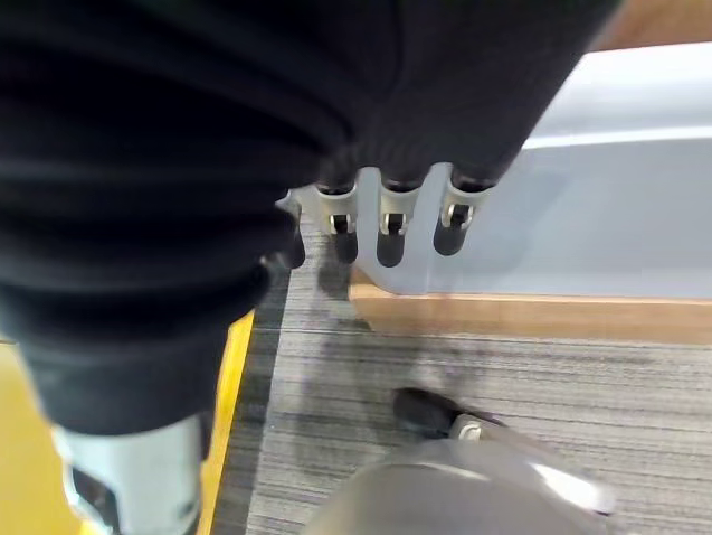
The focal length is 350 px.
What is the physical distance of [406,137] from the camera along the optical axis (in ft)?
0.292

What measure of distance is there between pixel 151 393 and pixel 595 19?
97mm

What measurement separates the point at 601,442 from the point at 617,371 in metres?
0.104

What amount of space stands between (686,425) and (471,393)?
0.275 metres

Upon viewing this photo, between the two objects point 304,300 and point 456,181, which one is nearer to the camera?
point 456,181

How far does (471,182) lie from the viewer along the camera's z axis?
12.6cm

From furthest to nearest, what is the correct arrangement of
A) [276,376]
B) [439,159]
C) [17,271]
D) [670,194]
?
1. [276,376]
2. [670,194]
3. [439,159]
4. [17,271]

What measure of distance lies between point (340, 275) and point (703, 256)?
498mm

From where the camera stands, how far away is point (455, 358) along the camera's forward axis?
57.9 centimetres

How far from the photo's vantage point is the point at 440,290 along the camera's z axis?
43.5cm

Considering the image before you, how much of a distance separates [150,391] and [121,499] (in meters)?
0.023

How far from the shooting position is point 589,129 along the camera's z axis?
0.526ft

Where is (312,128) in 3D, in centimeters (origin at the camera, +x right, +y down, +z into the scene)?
(-0.8, -2.6, 6.8)

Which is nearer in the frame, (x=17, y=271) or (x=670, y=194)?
(x=17, y=271)

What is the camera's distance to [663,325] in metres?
0.461

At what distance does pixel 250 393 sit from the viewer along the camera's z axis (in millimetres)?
639

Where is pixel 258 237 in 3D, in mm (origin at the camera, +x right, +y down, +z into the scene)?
(-19, -6, 68)

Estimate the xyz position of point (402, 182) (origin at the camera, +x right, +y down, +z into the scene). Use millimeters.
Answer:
(15, -27, 114)

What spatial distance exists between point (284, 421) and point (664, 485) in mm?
550

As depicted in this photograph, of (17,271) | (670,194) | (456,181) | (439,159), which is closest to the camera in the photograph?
(17,271)

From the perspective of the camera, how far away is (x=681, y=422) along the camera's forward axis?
484mm

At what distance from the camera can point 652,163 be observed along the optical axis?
178mm

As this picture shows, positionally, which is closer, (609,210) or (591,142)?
(591,142)
